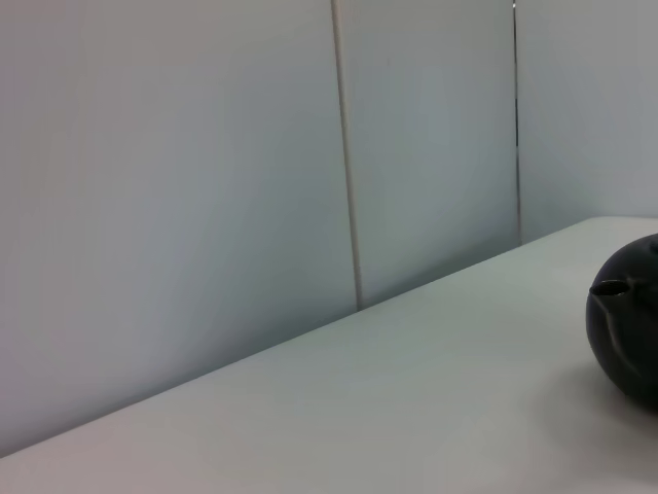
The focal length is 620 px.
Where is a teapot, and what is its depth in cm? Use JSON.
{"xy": [629, 328], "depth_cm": 27.6}
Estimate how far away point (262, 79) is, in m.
0.473
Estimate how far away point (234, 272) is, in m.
0.474
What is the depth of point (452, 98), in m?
0.689
